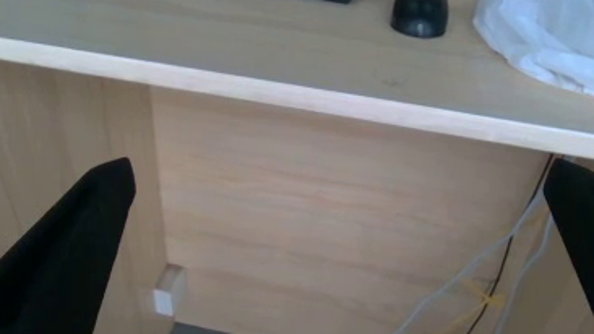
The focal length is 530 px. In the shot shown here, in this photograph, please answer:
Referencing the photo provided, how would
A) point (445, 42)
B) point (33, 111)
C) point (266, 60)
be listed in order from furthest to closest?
point (33, 111)
point (445, 42)
point (266, 60)

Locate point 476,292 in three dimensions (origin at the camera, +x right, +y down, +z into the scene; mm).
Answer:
(366, 257, 1064)

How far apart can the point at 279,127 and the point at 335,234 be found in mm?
261

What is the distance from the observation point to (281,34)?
468mm

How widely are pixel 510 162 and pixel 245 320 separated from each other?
74.5 centimetres

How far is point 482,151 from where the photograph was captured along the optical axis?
35.55 inches

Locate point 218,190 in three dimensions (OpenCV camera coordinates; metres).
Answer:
(-0.155, 0.050, 1.079)

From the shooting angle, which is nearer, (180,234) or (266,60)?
(266,60)

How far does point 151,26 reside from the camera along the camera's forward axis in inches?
18.07

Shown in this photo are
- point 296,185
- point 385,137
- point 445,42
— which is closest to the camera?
point 445,42

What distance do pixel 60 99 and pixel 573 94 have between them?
0.625m

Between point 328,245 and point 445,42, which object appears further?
point 328,245

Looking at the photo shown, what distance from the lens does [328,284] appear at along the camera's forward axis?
3.832 ft

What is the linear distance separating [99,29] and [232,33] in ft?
0.355

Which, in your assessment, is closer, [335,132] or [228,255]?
[335,132]

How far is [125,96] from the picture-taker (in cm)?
90.0

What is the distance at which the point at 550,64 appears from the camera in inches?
16.38

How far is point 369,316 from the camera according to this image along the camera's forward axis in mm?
1197

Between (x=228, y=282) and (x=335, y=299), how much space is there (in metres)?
0.253

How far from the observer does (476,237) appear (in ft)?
3.292

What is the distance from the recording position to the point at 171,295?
1.206 m

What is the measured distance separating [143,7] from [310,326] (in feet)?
3.111

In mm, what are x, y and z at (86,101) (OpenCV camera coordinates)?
(-306, -95, 796)
